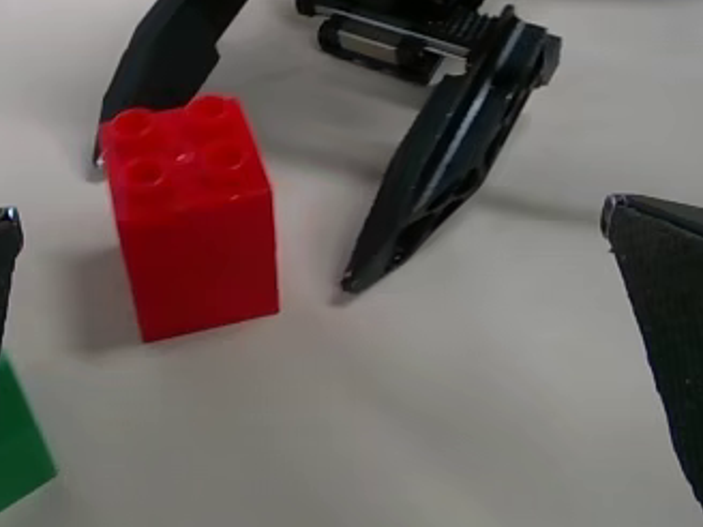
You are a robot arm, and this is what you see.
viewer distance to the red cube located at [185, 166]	16.1 cm
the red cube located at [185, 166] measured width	2.8 cm
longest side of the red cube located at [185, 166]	4.6 cm
